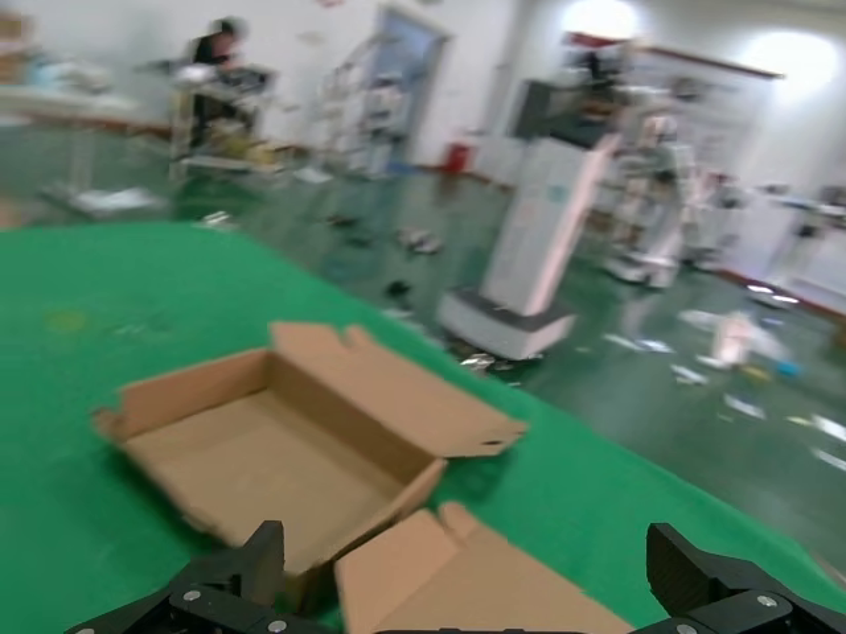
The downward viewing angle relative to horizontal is 22 degrees.
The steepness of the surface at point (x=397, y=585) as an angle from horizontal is 32 degrees.
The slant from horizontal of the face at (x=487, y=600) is 12 degrees.
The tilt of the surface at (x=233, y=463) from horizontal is 1 degree.
